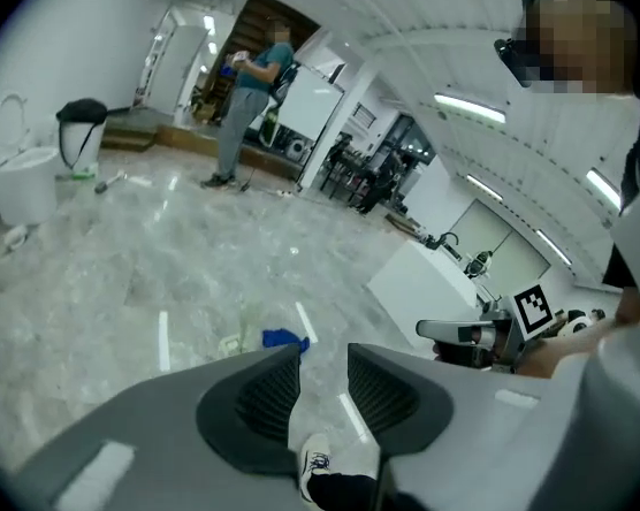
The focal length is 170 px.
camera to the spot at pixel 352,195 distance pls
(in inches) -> It's about 160.8 in away.
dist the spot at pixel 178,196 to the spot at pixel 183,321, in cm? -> It's about 114.1 cm.
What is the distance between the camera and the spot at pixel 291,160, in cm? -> The depth is 299.3 cm.
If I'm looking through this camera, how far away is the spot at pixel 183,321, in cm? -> 60.8 cm, roughly.
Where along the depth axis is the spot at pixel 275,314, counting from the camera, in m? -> Somewhere near 0.883 m.
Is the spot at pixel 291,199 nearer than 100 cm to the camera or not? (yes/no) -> no
